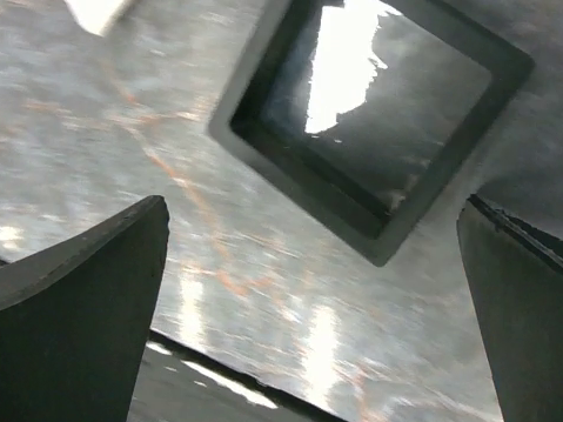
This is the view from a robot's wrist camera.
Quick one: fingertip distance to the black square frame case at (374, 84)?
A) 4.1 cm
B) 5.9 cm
A) 4.1 cm
